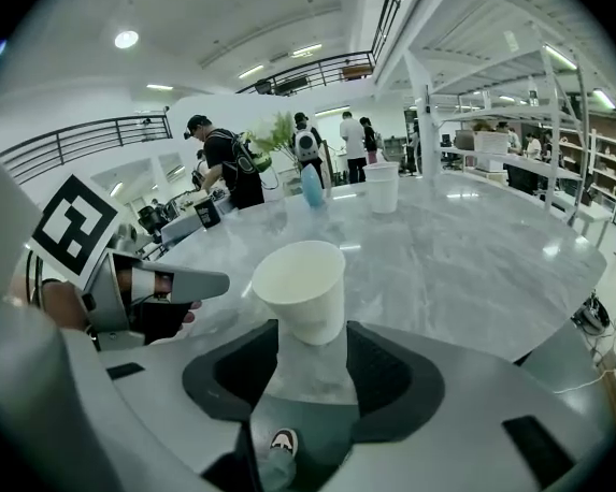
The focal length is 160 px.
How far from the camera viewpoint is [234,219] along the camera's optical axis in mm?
624

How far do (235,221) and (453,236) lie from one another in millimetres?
641

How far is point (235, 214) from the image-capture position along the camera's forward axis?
0.703 meters

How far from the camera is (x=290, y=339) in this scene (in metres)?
0.143

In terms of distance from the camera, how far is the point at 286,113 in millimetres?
364

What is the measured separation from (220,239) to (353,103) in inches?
212.29

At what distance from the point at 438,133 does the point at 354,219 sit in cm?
290.4

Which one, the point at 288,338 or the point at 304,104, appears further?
the point at 304,104

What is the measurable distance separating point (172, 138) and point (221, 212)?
4.264 metres

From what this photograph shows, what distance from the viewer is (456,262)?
0.533 ft

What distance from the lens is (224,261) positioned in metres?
0.326

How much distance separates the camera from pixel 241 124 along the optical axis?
9.266 ft

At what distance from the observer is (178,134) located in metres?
2.999

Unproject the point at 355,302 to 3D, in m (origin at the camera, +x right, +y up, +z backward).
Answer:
(0.050, -0.060, -0.165)

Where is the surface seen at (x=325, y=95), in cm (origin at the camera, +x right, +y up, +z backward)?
(45.1, 406.5, -340.6)

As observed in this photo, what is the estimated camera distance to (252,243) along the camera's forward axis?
1.220 ft

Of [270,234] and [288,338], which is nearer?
[288,338]

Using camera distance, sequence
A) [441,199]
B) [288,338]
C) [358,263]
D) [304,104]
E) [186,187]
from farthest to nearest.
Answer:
[186,187]
[304,104]
[441,199]
[358,263]
[288,338]

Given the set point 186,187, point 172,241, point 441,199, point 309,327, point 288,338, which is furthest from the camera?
point 186,187

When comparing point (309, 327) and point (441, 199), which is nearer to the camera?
point (309, 327)

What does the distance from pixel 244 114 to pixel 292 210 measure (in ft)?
12.046

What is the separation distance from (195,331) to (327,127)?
5346 mm

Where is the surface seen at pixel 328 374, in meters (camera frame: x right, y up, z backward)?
(0.016, -0.102, -0.109)
